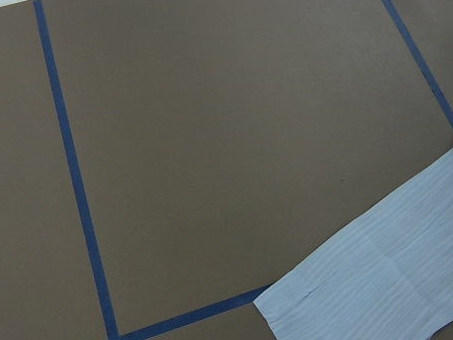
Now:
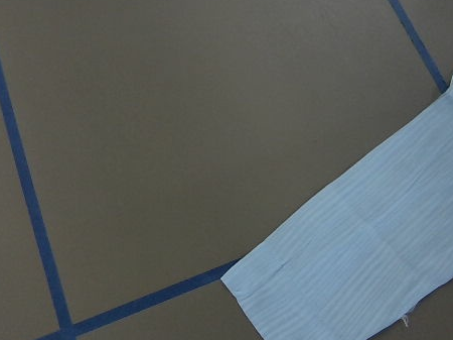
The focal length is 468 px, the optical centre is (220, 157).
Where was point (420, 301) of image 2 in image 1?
[435, 332]
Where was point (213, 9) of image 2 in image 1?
[253, 57]
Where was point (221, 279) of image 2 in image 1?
[254, 303]
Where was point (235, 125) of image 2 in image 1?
[269, 162]
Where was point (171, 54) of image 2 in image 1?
[214, 96]
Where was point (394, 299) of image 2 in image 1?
[411, 328]
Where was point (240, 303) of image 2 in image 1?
[270, 325]
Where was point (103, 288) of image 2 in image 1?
[147, 304]
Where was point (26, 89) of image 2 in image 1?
[85, 122]
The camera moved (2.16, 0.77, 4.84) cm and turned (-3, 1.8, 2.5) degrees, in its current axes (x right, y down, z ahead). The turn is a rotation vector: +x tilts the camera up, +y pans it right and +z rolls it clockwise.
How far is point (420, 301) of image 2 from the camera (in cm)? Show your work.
In image 1: (435, 332)
Lens distortion: small
Without the rotation = (435, 332) rotated by (3, -1.8, -2.5) degrees = (421, 294)
Shift in y = 294 - 301 = -7 px, too small to triangulate
Depth by eye ~ 39.7 cm
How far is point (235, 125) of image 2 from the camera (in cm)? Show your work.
In image 1: (269, 162)
Lens distortion: small
Without the rotation = (269, 162) rotated by (3, -1.8, -2.5) degrees = (254, 136)
Shift in x = 254 - 235 = 19 px
Pixels from centre = 254 - 220 = 34 px
Depth = (focal length * move right - pixels from centre * move ahead) / shift = (468 * 2.16 - 34 * 4.84) / 19 = (1010.88 - 164.56) / 19 = 846.32 / 19 = 44.5 cm
